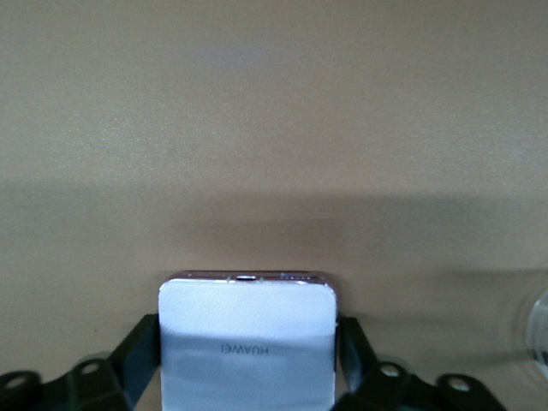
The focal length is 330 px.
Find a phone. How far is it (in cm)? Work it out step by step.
Location: (248, 337)
Opposite edges: (161, 341), (335, 341)
Apparent span = 335 - 161 = 174 px
True span ~ 7.4 cm
Depth = focal length * true span / apparent span = 330 * 7.4 / 174 = 14.0 cm
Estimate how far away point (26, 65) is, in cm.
14.6
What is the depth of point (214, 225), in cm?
15.2
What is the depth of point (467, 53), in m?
0.14
